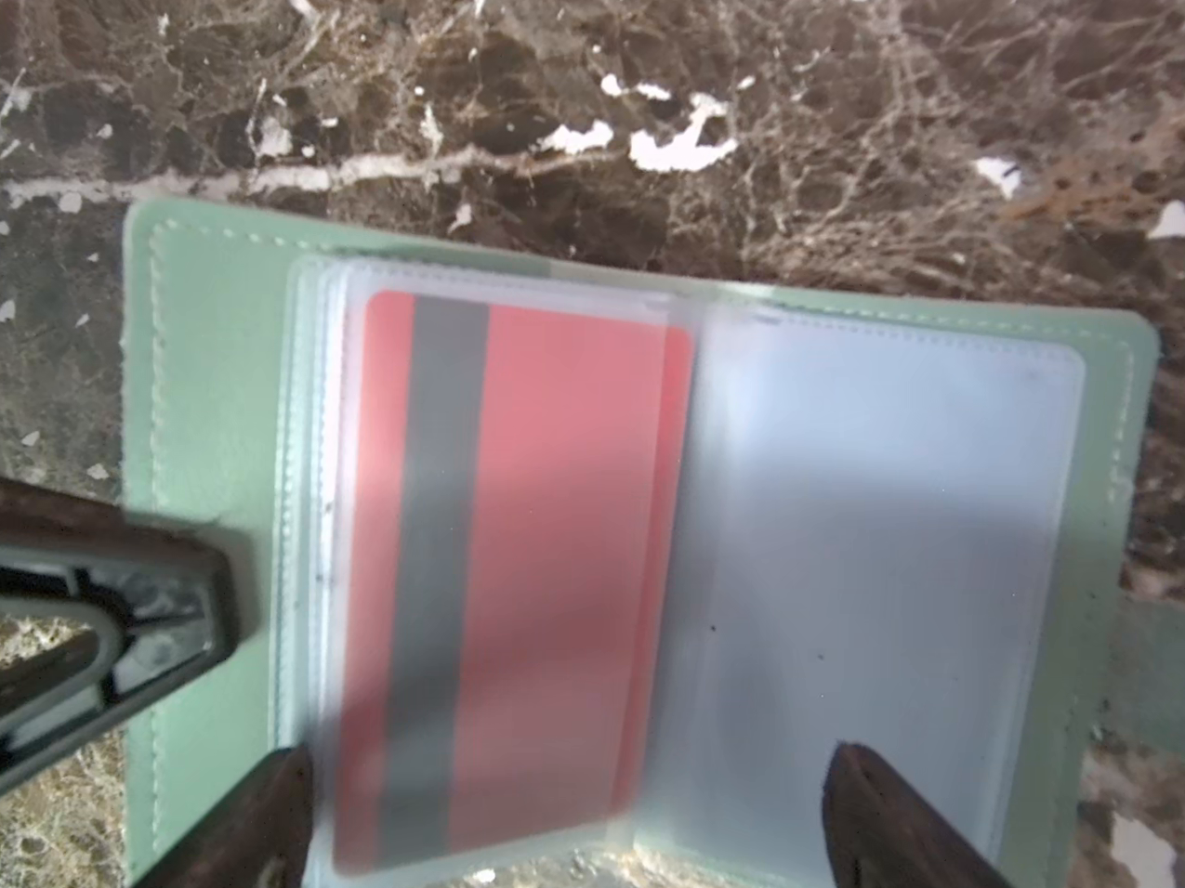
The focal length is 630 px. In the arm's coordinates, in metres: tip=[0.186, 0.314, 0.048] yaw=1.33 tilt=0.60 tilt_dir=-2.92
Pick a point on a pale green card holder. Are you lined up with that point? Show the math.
Pale green card holder: at (215, 455)
Going straight down, the gripper lands at: (609, 698)
Offset right in the image ≈ -0.041 m
Offset up in the image ≈ 0.046 m
Image right, in the arm's axes = (cos(yaw), sin(yaw)) = (cos(1.33), sin(1.33)) = (0.238, 0.971)
Image up, in the arm's axes = (-sin(yaw), cos(yaw)) = (-0.971, 0.238)
Move = offset right × image right + offset up × image up = -0.041 × (0.238, 0.971) + 0.046 × (-0.971, 0.238) = (-0.054, -0.029) m
Target = tip + move = (0.186, 0.314) + (-0.054, -0.029) = (0.132, 0.285) m
Length of the move = √((-0.054)² + (-0.029)²) = 0.061 m
Lined up (within 0.02 m)? 0.061 ≥ 0.02, so no
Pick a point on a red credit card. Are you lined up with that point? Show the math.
Red credit card: at (519, 439)
Going straight down, the gripper lands at: (609, 698)
Offset right in the image ≈ -0.005 m
Offset up in the image ≈ 0.048 m
Image right, in the arm's axes = (cos(yaw), sin(yaw)) = (cos(1.33), sin(1.33)) = (0.238, 0.971)
Image up, in the arm's axes = (-sin(yaw), cos(yaw)) = (-0.971, 0.238)
Move = offset right × image right + offset up × image up = -0.005 × (0.238, 0.971) + 0.048 × (-0.971, 0.238) = (-0.048, 0.007) m
Target = tip + move = (0.186, 0.314) + (-0.048, 0.007) = (0.138, 0.321) m
Length of the move = √((-0.048)² + 0.007²) = 0.049 m
Lined up (within 0.02 m)? 0.049 ≥ 0.02, so no
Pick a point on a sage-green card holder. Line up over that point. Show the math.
Sage-green card holder: at (909, 470)
Going straight down, the gripper lands at: (609, 698)
Offset right in the image ≈ 0.055 m
Offset up in the image ≈ 0.043 m
Image right, in the arm's axes = (cos(yaw), sin(yaw)) = (cos(1.33), sin(1.33)) = (0.238, 0.971)
Image up, in the arm's axes = (-sin(yaw), cos(yaw)) = (-0.971, 0.238)
Move = offset right × image right + offset up × image up = 0.055 × (0.238, 0.971) + 0.043 × (-0.971, 0.238) = (-0.029, 0.064) m
Target = tip + move = (0.186, 0.314) + (-0.029, 0.064) = (0.157, 0.378) m
Length of the move = √((-0.029)² + 0.064²) = 0.070 m
Lined up before moving (within 0.02 m)? 0.070 ≥ 0.02, so no
